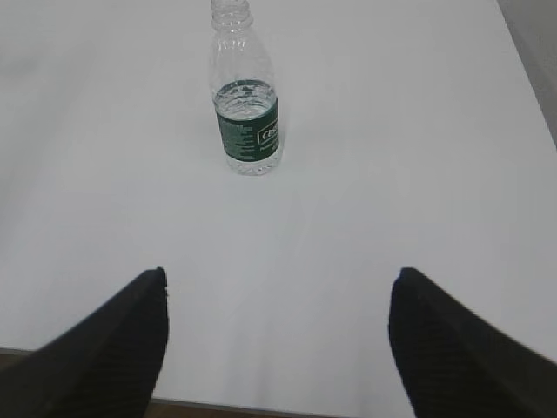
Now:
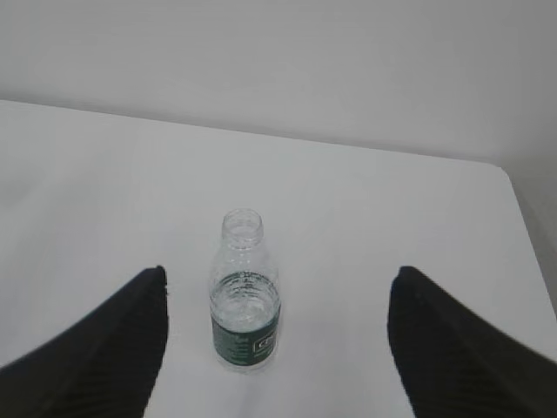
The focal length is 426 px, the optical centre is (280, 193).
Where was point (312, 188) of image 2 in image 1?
[303, 31]
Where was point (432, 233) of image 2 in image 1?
[422, 55]
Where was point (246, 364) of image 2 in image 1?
[254, 159]
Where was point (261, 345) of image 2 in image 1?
[265, 136]
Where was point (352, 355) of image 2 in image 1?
[349, 153]
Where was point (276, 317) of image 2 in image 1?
[275, 106]
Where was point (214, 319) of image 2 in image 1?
[218, 113]
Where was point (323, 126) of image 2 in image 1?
out of view
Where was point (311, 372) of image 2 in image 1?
[313, 168]
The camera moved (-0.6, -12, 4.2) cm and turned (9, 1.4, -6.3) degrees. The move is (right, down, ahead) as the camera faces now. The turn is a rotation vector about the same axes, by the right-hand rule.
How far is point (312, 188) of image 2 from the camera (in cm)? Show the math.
Match in image 1: (303, 31)
Lens distortion: small
Corrected for the turn = (303, 31) rotated by (-9, -1.4, 6.3) degrees = (305, 107)
Parallax in y = 107 - 188 = -81 px
Pixels from centre = 107 - 193 = -86 px
Depth = (focal length · move down - pixels from centre · move ahead) / parallax = (426 · (-12) - (-86) · 4.2) / (-81) = (-5112 - (-361.2)) / (-81) = -4750.8 / (-81) = 58.7 cm
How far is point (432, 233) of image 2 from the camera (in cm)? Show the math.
Match in image 1: (422, 55)
Lens distortion: small
Corrected for the turn = (422, 55) rotated by (-9, -1.4, 6.3) degrees = (416, 141)
Parallax in y = 141 - 233 = -92 px
Pixels from centre = 141 - 193 = -52 px
Depth = (focal length · move down - pixels from centre · move ahead) / parallax = (426 · (-12) - (-52) · 4.2) / (-92) = (-5112 - (-218.4)) / (-92) = -4893.6 / (-92) = 53.2 cm
